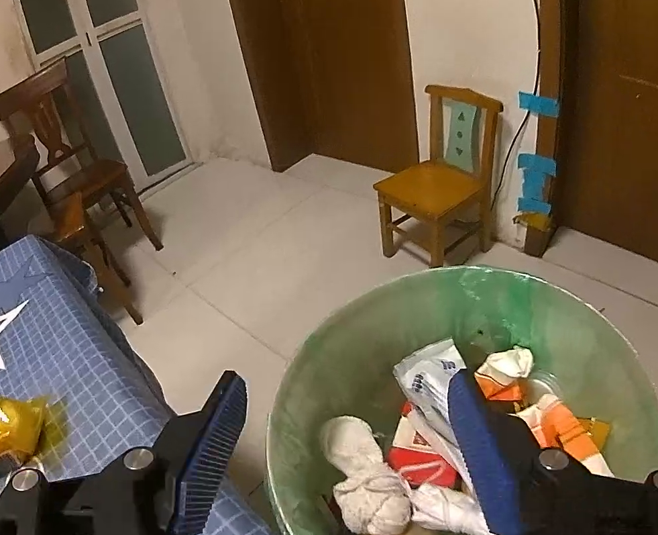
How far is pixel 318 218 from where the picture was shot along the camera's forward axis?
157.6cm

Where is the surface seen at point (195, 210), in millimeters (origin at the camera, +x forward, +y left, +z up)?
(1827, 618, 263)

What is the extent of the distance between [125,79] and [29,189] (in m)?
0.741

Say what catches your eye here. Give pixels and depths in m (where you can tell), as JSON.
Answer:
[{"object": "orange-and-white packet", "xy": [556, 418], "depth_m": 0.226}, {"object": "cream rolled cloth", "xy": [367, 478], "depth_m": 0.233}, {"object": "green liner", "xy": [581, 298]}, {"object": "small wooden chair", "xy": [438, 189], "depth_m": 1.113}, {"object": "blue-clothed table", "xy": [78, 338], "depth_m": 0.284}]

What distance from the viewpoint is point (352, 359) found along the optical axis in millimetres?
281

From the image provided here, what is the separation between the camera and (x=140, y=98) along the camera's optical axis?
1881 mm

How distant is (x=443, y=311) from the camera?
291mm

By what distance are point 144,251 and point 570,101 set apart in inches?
65.80

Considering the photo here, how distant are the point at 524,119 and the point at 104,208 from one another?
1.885 metres

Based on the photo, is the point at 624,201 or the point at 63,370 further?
the point at 624,201

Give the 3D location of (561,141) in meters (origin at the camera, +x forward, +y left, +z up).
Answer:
(0.987, -0.649, 0.358)

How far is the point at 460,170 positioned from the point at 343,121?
2.411 feet

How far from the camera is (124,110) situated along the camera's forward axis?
1850 millimetres

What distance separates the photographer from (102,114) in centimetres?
177.9

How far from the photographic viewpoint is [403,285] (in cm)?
28.1

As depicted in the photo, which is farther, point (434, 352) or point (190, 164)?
point (190, 164)

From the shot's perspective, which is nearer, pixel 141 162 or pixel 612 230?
pixel 612 230

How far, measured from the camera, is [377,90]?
149.4 cm
